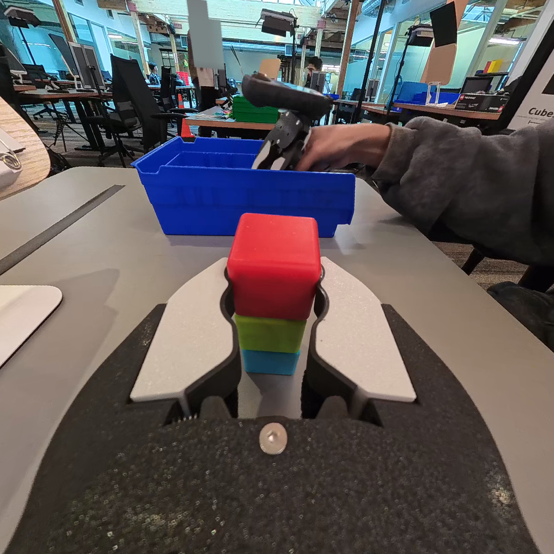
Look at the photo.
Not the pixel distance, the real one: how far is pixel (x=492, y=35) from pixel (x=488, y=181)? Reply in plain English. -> Looks like 585.6 centimetres.
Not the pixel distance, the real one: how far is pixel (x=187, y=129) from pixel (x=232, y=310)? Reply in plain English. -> Looks like 217.4 centimetres.
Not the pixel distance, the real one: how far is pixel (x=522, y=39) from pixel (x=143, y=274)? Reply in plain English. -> Looks like 660.3 centimetres.
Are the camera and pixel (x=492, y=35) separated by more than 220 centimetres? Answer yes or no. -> yes
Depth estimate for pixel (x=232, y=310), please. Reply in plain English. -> Its depth is about 10.8 centimetres.
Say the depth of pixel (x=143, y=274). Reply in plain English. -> Looks like 28.0 centimetres.
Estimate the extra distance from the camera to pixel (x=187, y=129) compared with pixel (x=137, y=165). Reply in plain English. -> Around 152.7 centimetres deeper.
